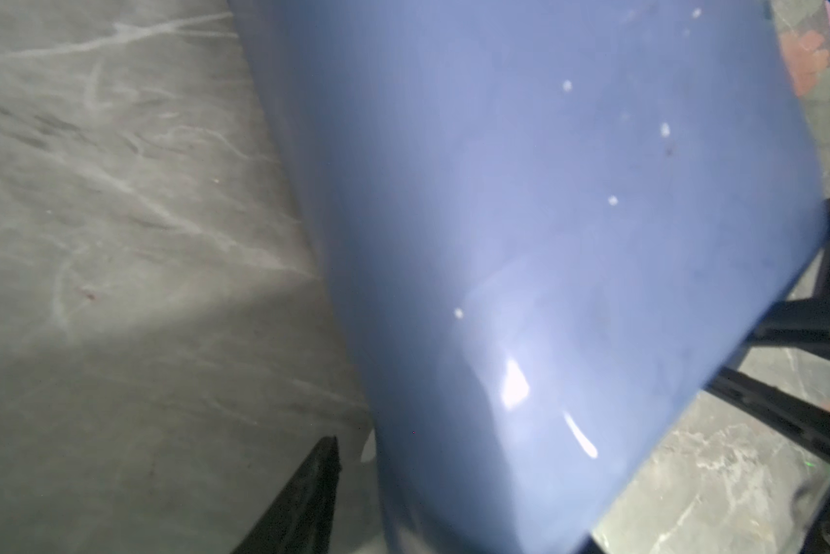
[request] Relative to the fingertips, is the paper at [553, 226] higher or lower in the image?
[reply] higher
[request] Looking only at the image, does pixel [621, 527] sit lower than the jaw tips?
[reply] yes
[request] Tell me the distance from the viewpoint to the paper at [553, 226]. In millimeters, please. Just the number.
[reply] 49
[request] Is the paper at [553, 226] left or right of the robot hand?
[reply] right
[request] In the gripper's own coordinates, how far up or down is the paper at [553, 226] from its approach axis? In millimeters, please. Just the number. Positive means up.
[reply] 71
